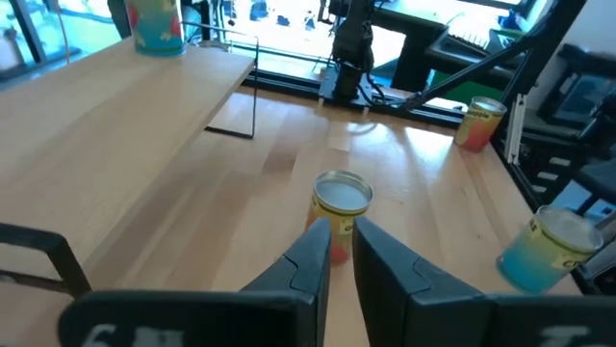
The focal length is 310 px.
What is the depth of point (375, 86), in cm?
76.8
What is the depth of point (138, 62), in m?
0.41
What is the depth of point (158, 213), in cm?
41.0
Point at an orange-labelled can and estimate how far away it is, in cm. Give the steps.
Location: (486, 111)
Edge pixels: (467, 149), (492, 99)
Apparent span = sqrt((492 - 467)^2 + (149 - 99)^2) = 56 px
Physical span ≈ 11.0 cm
Distance from the camera = focal length * physical span / apparent span = 310 * 11.0 / 56 = 60.9 cm
